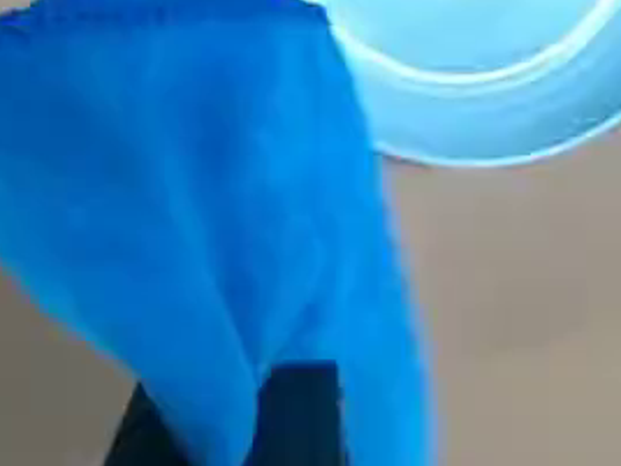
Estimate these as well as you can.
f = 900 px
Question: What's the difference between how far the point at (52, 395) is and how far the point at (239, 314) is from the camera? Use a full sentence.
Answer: The extra depth of the point at (52, 395) over the point at (239, 314) is 8.1 inches.

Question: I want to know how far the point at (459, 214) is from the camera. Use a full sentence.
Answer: Measured from the camera, the point at (459, 214) is 13.7 inches away.

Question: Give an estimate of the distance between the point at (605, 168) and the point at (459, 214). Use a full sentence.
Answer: The point at (605, 168) and the point at (459, 214) sit about 2.5 inches from each other.

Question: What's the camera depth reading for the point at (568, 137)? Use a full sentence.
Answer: The point at (568, 137) is at a depth of 12.7 inches.

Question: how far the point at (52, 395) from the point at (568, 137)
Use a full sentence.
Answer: Between the point at (52, 395) and the point at (568, 137), the distance is 8.2 inches.

